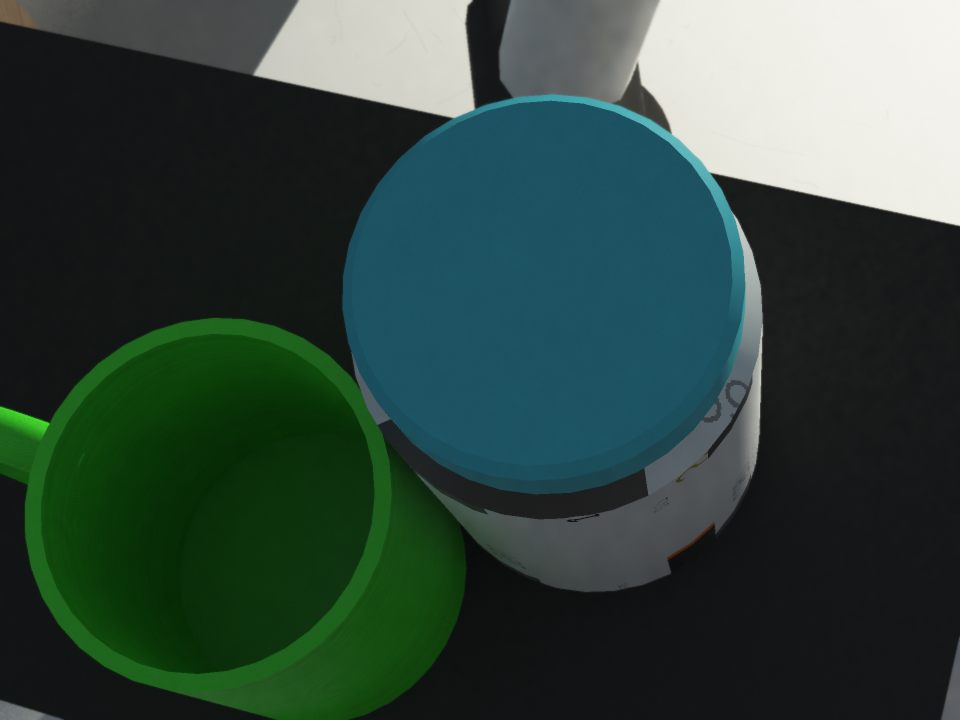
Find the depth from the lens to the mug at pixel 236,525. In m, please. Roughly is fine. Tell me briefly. Somewhere near 0.38 m.
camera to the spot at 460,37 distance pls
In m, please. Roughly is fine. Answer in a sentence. I'd estimate 1.09 m.
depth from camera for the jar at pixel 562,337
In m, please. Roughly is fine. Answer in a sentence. The camera is 0.27 m from the jar at pixel 562,337.
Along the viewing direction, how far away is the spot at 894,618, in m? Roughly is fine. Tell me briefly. About 0.36 m.
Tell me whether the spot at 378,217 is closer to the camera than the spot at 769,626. yes
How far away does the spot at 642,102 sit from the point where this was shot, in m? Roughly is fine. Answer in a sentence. Its depth is about 0.92 m.
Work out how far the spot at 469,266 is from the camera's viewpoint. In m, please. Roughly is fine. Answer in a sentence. It's roughly 0.28 m from the lens.
